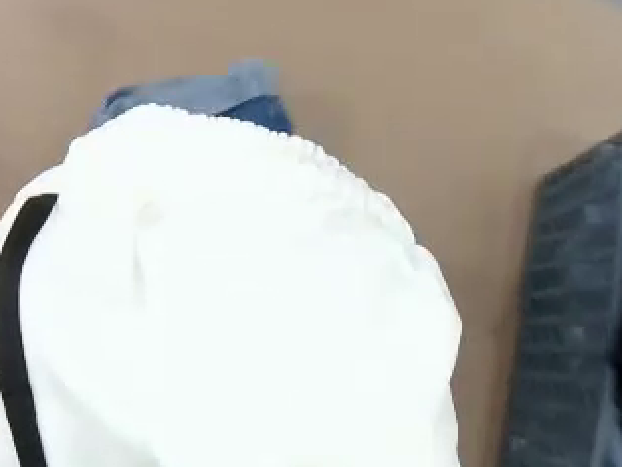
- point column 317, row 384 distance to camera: 15.0 cm
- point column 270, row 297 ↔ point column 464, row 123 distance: 35.3 cm
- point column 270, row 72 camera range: 39.5 cm
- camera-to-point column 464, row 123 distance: 47.5 cm
